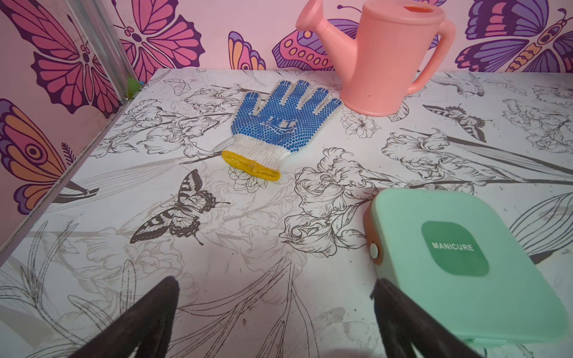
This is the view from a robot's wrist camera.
From the fingertips, the distance to the lid at (464,269) comes to 14.4 centimeters.
Relative to the end effector, the dark green MANICURE label falls on the right.
The approach-axis offset between the TCP and the dark green MANICURE label is 4.8 centimeters.
